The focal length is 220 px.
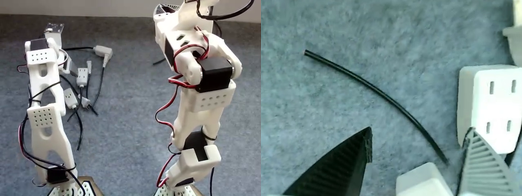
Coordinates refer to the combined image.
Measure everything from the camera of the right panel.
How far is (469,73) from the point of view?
0.131 metres

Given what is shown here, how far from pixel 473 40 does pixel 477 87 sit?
28 mm

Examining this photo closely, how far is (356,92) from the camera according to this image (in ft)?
0.466

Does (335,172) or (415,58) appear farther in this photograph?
(415,58)

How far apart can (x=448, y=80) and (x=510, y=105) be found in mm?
38

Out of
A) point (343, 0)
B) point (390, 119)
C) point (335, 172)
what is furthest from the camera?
point (390, 119)

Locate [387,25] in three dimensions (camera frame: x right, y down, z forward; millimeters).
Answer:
(-2, -42, 131)

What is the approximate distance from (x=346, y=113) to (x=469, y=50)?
0.085 meters

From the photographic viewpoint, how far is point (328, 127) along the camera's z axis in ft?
0.486

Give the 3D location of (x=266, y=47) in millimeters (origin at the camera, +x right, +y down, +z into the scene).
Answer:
(-75, -30, 133)

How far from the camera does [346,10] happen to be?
12.8 cm

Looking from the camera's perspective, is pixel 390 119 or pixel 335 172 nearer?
pixel 335 172

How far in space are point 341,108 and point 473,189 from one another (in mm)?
93

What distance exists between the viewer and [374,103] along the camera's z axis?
5.67 inches

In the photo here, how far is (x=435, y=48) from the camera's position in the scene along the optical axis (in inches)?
5.31

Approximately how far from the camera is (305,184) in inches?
3.37

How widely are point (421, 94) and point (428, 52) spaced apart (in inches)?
1.03

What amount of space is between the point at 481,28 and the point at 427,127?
0.068m

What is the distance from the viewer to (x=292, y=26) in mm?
130

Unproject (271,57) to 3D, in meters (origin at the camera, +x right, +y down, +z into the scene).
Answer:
(-0.073, -0.024, 0.135)

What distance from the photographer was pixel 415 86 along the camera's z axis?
0.141m

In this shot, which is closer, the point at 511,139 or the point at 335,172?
the point at 335,172

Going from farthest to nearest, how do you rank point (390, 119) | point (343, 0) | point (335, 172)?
point (390, 119) → point (343, 0) → point (335, 172)
